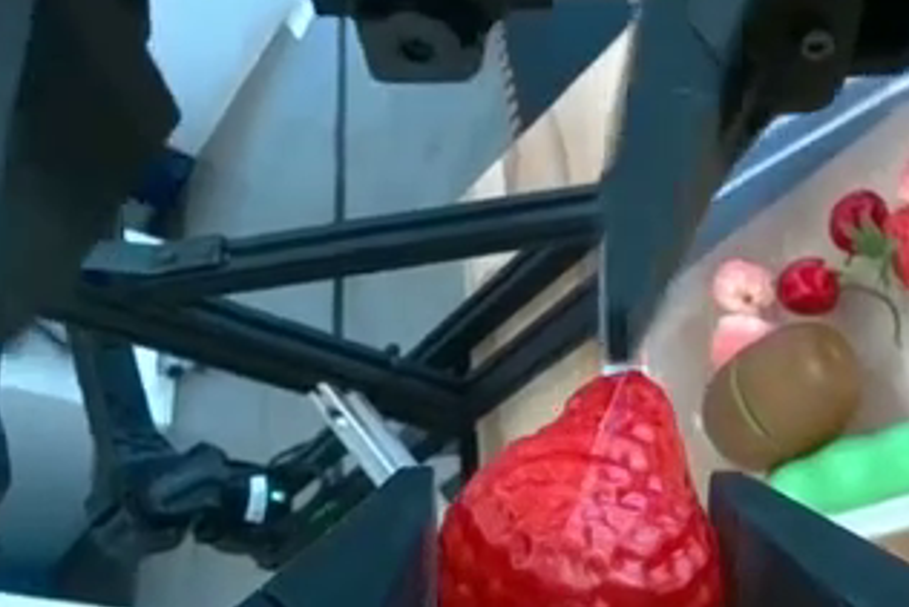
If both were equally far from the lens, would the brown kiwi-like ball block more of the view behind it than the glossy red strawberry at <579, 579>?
Yes
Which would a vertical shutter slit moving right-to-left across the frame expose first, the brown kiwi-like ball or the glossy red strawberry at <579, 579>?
The brown kiwi-like ball
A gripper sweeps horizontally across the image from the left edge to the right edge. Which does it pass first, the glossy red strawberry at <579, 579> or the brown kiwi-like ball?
The glossy red strawberry
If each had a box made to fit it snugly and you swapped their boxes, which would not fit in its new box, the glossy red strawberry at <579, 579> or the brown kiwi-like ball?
The brown kiwi-like ball
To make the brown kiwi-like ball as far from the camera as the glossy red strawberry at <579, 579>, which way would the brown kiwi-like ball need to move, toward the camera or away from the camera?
Toward the camera
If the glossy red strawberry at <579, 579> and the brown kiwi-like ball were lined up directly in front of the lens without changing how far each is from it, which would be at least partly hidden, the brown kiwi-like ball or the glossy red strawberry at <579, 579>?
The brown kiwi-like ball
